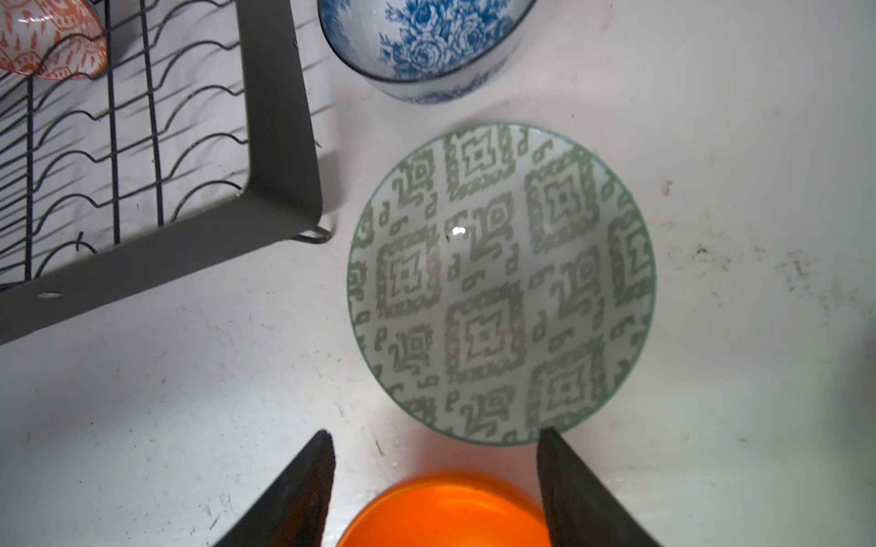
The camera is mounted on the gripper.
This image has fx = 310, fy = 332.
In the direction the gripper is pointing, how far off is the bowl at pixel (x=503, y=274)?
About 0.090 m along the axis.
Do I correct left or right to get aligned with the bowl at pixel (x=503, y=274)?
Right, judging by the image.
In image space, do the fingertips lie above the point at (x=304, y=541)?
Yes.
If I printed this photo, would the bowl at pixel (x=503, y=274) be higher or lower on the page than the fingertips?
The bowl at pixel (x=503, y=274) is higher in the photo.
